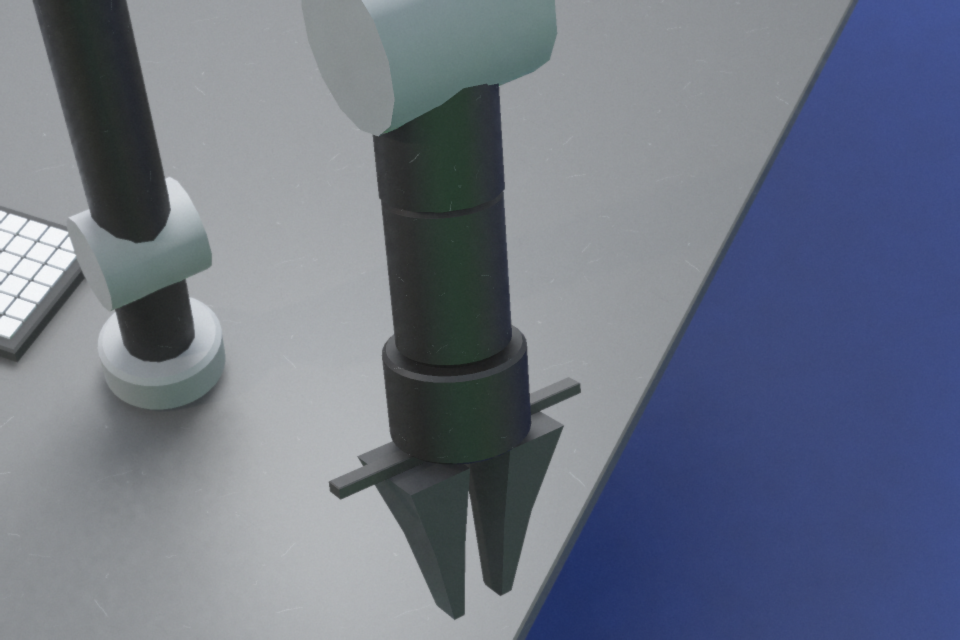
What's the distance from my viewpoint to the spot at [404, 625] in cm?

91.4

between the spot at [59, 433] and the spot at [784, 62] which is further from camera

spot at [784, 62]

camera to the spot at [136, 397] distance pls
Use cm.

101.3

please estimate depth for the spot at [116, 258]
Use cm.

91.7

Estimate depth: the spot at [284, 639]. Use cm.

90.5

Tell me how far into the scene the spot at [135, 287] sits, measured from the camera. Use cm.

93.2

